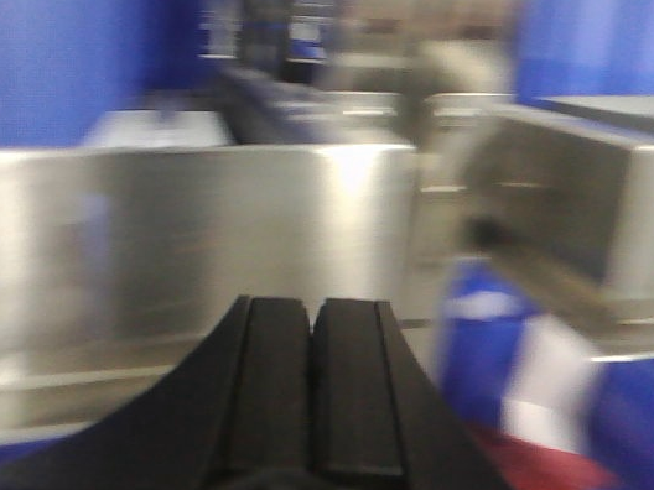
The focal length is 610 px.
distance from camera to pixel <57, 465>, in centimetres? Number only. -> 6.3
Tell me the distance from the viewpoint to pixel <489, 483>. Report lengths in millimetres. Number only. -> 73
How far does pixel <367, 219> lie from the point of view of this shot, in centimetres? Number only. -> 22.8
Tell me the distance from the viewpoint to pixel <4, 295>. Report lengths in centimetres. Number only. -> 19.7
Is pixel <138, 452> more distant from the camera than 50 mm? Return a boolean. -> true
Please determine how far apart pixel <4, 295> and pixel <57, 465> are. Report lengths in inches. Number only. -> 6.1
